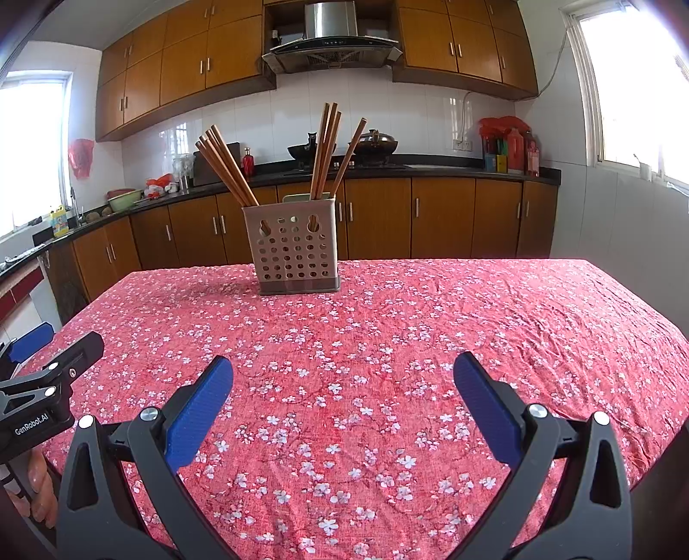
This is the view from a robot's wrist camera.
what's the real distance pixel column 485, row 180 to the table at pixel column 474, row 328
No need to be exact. 5 feet
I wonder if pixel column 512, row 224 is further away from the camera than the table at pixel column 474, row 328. yes
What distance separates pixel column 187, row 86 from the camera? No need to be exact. 4 feet
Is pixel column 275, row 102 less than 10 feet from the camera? yes
